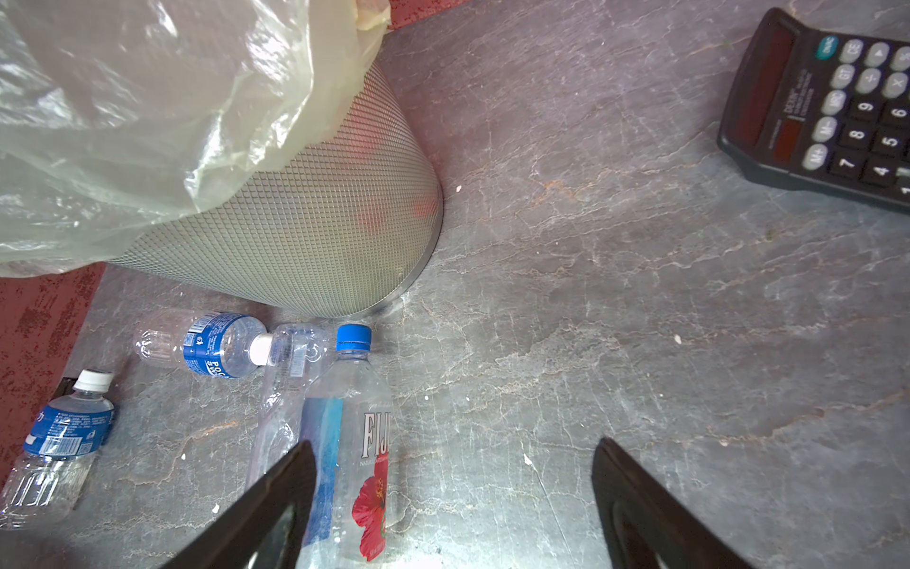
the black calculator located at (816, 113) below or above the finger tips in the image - above
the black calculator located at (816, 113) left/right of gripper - right
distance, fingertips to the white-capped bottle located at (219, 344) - 32.1cm
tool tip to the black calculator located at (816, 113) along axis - 18.9cm
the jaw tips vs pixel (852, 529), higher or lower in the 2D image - higher
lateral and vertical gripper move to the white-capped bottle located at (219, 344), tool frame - 23.2cm left / 10.9cm down
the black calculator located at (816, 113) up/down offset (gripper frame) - 8.5cm up
